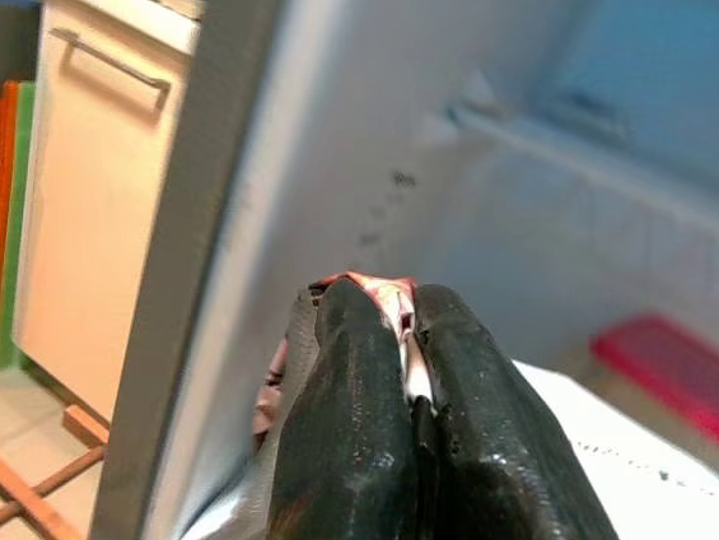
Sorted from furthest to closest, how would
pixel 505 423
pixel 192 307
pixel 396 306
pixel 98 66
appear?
pixel 98 66, pixel 192 307, pixel 396 306, pixel 505 423

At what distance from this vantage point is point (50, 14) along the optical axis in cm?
75.4

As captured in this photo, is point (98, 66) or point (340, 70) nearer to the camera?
point (340, 70)

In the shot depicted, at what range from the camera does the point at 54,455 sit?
91.7 centimetres

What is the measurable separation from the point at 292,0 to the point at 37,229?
3.150 ft

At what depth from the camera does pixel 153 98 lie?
0.695 meters

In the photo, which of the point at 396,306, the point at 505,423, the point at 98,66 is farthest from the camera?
the point at 98,66

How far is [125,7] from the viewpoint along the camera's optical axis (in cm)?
67.4

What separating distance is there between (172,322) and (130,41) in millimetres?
690

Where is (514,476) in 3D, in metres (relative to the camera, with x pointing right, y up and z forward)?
(0.016, -0.022, 0.054)

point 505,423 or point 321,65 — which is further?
point 321,65

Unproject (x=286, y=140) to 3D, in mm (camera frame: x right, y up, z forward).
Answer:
(-17, 30, 117)

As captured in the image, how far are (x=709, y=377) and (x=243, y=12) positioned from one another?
0.211 metres

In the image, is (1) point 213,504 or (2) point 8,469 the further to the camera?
(2) point 8,469

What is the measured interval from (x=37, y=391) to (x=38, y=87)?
59.9cm

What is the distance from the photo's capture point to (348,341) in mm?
71

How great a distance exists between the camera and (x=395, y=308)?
0.300 feet

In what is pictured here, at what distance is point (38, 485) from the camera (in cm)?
83.5

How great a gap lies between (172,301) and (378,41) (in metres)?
0.087

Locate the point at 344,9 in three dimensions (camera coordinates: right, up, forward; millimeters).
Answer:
(-3, 55, 107)

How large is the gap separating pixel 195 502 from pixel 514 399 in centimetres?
14.1

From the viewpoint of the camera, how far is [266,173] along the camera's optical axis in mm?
121

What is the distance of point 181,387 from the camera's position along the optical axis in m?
0.150
